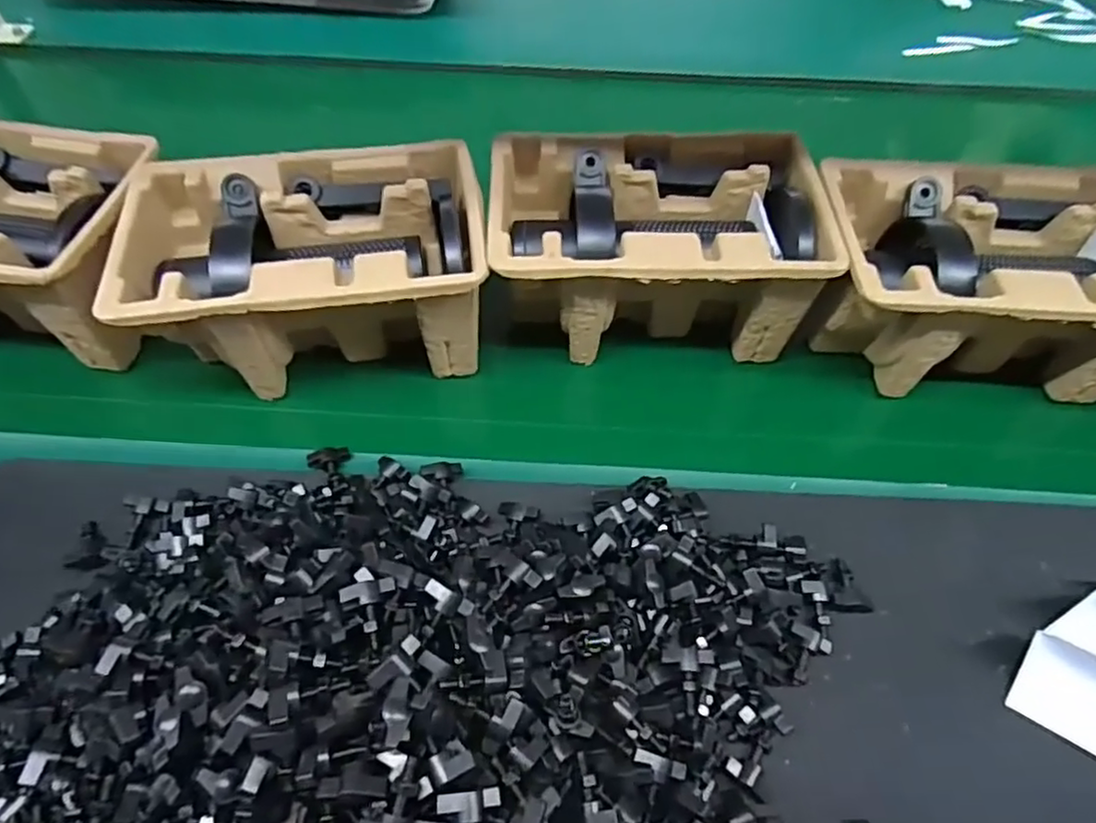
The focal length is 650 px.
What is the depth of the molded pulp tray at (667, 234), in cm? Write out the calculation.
Opposite edges: (487, 252), (847, 252)
Physical size ≈ 26.1 cm
Size in pixels = 847 - 487 = 360 px
Distance from the camera = focal length * physical size / size in pixels = 650 * 26.1 / 360 = 47.1 cm
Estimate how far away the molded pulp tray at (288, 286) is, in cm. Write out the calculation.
Opposite edges: (96, 291), (487, 264)
Physical size ≈ 27.3 cm
Size in pixels = sqrt((487 - 96)^2 + (291 - 264)^2) = 392 px
Distance from the camera = focal length * physical size / size in pixels = 650 * 27.3 / 392 = 45.3 cm
